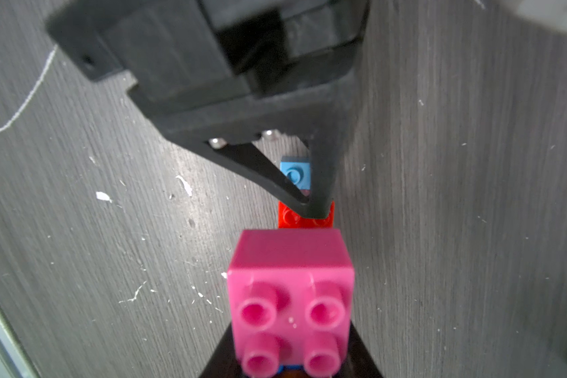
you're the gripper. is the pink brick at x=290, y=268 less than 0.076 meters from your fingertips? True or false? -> true
